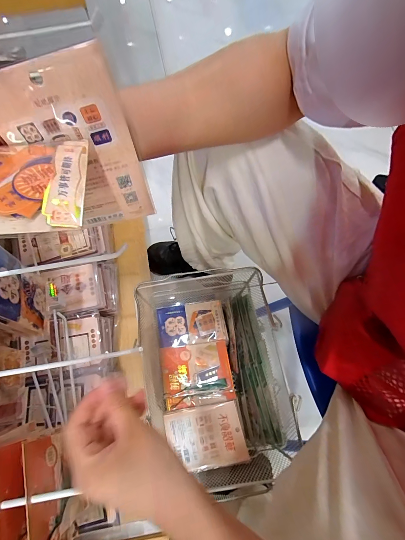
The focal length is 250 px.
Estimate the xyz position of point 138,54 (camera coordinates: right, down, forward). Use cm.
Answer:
(-32.6, -100.4, 137.2)

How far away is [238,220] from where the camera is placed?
39.5 centimetres

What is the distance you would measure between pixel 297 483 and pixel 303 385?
0.38 meters

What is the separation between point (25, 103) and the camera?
17.3cm

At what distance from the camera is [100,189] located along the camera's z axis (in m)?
0.24

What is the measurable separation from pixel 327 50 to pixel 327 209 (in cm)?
15.7

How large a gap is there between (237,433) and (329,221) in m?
0.37

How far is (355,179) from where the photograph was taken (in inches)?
14.28

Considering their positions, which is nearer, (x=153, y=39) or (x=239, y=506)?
(x=239, y=506)

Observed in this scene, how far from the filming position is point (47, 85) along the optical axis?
6.67 inches

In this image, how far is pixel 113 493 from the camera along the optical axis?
0.15m

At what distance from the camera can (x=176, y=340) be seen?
0.53 meters

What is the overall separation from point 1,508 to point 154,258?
0.62 metres

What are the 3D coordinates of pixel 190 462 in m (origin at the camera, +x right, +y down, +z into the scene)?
(-0.022, 0.336, 0.391)

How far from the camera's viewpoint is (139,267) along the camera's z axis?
0.67m

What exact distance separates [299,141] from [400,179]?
0.460 feet

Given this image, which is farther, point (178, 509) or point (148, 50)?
point (148, 50)

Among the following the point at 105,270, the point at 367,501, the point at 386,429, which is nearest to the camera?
the point at 367,501

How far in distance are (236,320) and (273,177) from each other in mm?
299

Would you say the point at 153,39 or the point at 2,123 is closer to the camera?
the point at 2,123

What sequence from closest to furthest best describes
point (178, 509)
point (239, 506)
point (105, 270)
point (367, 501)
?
point (178, 509) → point (367, 501) → point (239, 506) → point (105, 270)

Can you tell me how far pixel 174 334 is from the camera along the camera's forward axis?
0.53m

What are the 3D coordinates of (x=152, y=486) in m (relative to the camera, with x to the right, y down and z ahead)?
(-0.035, 0.153, 0.153)
